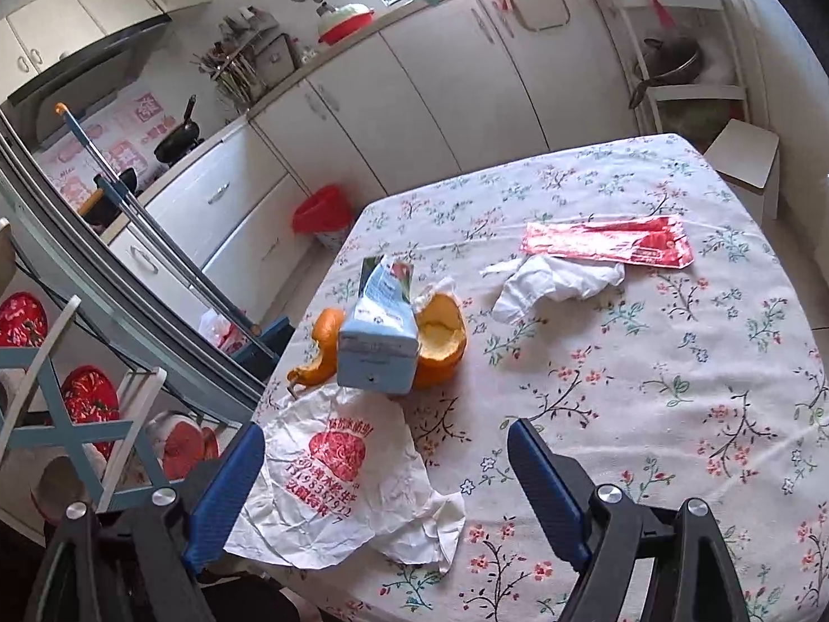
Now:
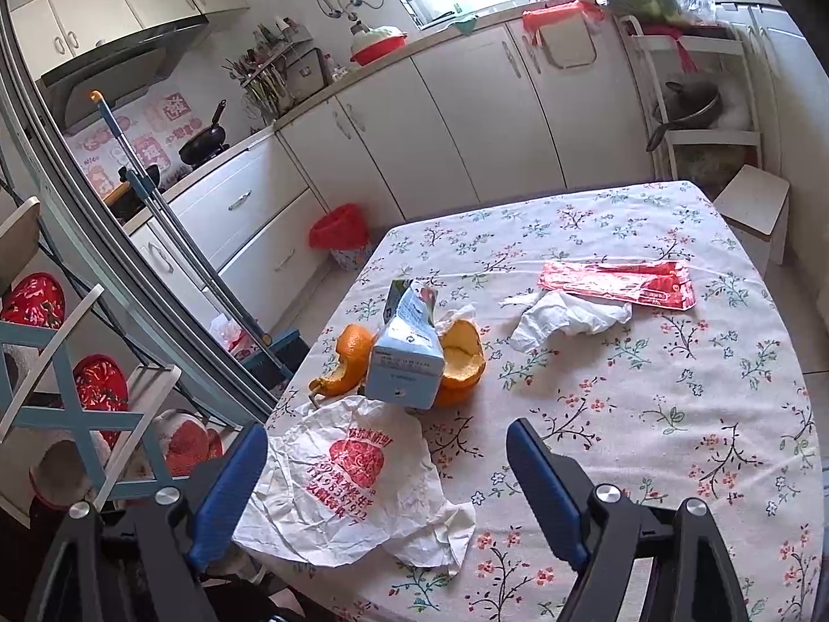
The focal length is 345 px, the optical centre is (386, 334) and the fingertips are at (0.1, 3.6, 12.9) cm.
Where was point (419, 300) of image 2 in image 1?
[391, 277]
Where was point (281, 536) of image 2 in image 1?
[263, 539]
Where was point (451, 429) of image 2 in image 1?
[436, 411]
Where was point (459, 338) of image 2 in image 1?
[439, 313]
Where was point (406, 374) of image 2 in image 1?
[378, 358]
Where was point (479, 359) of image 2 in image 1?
[460, 334]
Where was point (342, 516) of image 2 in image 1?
[325, 514]
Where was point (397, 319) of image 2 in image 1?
[365, 300]
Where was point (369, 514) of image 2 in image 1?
[353, 510]
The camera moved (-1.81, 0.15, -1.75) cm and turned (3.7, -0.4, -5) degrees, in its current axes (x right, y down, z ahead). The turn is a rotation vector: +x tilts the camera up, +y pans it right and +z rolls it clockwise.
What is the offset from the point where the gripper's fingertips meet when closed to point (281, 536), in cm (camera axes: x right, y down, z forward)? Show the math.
Match in image 1: (263, 539)
Lens distortion: too large to triangulate
Estimated depth ≈ 18.3 cm
Right of the camera ≈ -6.6 cm
Down from the camera ≈ 12.7 cm
From the fingertips = (right, down, depth) − fingertips = (-6.6, 12.7, 18.3) − (0.1, 3.6, 12.9) = (-6.7, 9.1, 5.4) cm
Between the fingers? no
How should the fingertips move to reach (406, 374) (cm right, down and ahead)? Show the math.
Match in image 1: (378, 358)
Lens distortion: small
Corrected for the turn = (378, 358) rotated by (-3.7, 0.4, 5) degrees = (377, 380)
Parallax in x = 377 − 406 = -29 px
Pixels from centre = 377 − 386 = -9 px
Depth = (focal length × move right − pixels from centre × move ahead) / parallax = (345 × (-1.81) − (-9) × (-1.75)) / (-29) = (-624.45 − 15.75) / (-29) = -640.2 / (-29) = 22.1 cm
Right of the camera = (x − centre x) × depth / focal length = (406 − 386) × 22.1 / 345 = 1.3 cm
Down from the camera = (y − centre y) × depth / focal length = (374 − 334) × 22.1 / 345 = 2.6 cm
From the fingertips = (right, down, depth) − fingertips = (1.3, 2.6, 22.1) − (0.1, 3.6, 12.9) = (1.2, -1.0, 9.2) cm
Between the fingers? no
